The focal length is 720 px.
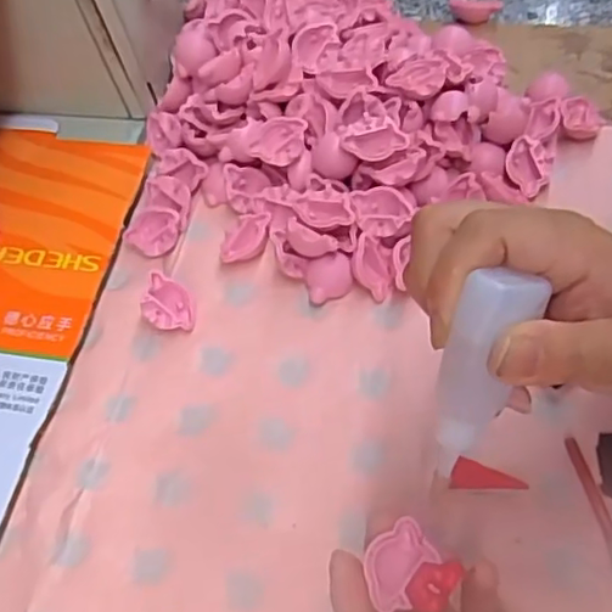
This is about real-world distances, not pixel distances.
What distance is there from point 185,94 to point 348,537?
0.307 meters

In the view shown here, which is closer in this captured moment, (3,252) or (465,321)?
(465,321)

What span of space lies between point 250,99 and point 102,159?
0.350ft

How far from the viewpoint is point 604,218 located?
0.423 meters

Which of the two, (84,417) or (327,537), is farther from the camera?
(84,417)

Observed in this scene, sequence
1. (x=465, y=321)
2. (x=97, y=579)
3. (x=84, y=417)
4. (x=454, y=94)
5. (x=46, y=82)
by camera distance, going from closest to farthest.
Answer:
(x=465, y=321) < (x=97, y=579) < (x=84, y=417) < (x=454, y=94) < (x=46, y=82)

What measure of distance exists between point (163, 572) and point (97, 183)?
246 mm

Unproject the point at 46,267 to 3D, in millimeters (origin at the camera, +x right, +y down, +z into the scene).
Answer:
(-153, -22, 434)

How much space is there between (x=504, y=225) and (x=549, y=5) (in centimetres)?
37.4

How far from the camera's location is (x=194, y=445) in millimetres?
379

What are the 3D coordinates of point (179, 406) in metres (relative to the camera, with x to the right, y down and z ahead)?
(-0.068, 0.055, 0.391)

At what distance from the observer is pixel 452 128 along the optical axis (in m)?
0.429

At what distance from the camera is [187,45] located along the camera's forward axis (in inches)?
18.77

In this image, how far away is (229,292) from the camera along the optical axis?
16.69 inches

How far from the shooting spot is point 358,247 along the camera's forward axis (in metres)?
0.405

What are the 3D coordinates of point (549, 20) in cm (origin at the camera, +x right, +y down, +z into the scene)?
(17.6, -20.6, 52.5)

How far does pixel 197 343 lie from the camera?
0.408m

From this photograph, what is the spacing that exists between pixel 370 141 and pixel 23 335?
0.224m

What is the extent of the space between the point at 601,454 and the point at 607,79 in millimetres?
265

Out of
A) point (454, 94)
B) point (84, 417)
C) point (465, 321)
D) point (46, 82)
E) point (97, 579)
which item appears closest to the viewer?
point (465, 321)

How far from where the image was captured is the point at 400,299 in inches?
15.99

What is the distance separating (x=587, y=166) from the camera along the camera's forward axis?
439 mm
